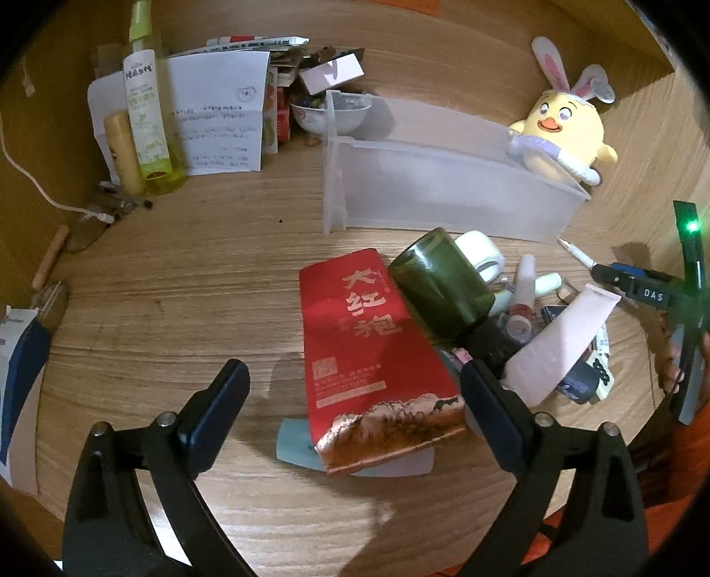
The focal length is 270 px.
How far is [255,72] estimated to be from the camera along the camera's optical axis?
0.581 feet

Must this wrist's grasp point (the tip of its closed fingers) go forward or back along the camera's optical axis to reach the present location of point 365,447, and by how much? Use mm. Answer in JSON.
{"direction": "back", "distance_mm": 49}

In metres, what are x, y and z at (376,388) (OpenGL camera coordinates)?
(0.008, -0.036, -0.095)

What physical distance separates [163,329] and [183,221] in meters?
0.111

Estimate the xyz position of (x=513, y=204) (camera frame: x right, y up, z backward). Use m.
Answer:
(0.136, 0.072, -0.199)

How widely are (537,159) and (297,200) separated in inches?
11.33

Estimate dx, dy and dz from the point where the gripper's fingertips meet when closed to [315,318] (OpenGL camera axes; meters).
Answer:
(-0.019, 0.020, -0.004)

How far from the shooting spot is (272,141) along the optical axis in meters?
0.279

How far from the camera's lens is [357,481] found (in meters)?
0.105

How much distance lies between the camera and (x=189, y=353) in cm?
13.4

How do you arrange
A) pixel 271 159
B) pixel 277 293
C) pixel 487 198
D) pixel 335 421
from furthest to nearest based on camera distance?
pixel 271 159 > pixel 487 198 > pixel 277 293 > pixel 335 421

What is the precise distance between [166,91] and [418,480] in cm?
35.4

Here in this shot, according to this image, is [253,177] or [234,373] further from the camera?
[253,177]

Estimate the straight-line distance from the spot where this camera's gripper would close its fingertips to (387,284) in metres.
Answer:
0.044

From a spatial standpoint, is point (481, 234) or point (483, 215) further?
point (483, 215)

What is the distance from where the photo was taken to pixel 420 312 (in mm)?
148

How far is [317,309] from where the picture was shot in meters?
0.140

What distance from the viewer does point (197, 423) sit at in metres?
0.061

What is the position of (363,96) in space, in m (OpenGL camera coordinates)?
(0.009, 0.211, -0.248)

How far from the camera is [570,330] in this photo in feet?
0.424

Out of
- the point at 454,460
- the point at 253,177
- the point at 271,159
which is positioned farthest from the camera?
the point at 271,159

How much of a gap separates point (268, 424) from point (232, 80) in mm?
275

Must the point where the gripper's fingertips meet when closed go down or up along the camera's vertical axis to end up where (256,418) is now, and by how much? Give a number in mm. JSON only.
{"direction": "down", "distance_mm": 30}

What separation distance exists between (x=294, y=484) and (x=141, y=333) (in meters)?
0.130

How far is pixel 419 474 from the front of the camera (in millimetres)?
108

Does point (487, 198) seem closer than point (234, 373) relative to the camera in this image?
No

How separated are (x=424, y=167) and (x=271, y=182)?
154mm
